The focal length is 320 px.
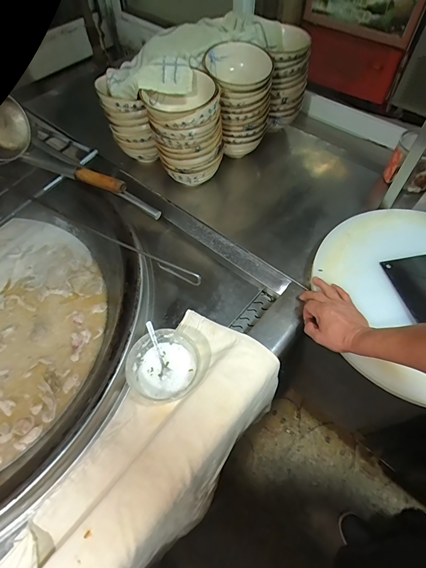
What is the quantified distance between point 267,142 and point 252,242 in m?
0.36

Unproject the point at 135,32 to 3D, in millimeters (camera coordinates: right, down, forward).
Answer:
(-338, -1092, 1393)

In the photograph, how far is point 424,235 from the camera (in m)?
0.73

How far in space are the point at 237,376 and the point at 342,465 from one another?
0.90m

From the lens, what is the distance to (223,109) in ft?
2.63

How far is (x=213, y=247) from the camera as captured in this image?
0.81 m

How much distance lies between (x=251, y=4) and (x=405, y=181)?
74.6cm

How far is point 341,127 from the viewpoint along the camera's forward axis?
1.03 meters

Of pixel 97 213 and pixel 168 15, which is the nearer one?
pixel 97 213

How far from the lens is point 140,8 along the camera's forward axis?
131.6 cm

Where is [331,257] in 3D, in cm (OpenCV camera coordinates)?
(26.2, -5.9, 71.0)

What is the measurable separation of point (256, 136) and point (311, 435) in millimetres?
1104

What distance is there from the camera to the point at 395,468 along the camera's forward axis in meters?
1.05

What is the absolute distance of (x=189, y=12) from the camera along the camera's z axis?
1.21m

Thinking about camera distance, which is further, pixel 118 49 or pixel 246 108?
pixel 118 49

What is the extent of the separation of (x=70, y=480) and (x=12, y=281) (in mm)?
561

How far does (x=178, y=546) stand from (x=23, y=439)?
727mm

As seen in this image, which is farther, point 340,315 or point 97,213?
point 97,213

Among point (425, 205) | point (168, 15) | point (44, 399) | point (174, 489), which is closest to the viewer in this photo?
point (174, 489)

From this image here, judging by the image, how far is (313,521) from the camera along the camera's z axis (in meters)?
1.13

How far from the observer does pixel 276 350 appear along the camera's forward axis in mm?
652

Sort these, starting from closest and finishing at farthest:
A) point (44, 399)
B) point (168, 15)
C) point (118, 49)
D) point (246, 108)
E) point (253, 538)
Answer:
1. point (44, 399)
2. point (246, 108)
3. point (253, 538)
4. point (168, 15)
5. point (118, 49)

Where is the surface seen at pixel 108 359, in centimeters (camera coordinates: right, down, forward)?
(-20.4, 14.8, 62.8)
